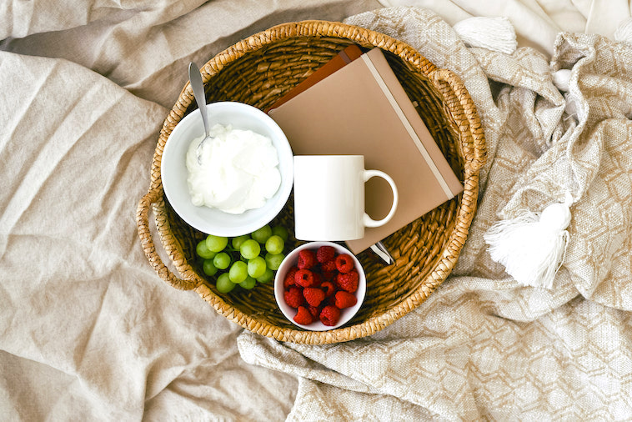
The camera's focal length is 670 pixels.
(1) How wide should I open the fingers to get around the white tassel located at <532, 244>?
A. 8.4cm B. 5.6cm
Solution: A
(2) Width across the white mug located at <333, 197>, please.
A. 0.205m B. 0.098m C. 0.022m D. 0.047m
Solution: B
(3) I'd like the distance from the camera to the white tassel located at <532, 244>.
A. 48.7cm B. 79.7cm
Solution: B
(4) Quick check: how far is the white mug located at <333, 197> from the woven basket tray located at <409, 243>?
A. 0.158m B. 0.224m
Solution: A
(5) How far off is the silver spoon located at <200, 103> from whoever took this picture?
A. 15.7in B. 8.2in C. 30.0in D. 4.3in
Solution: C
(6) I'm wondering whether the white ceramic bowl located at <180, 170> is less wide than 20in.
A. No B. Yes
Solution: B
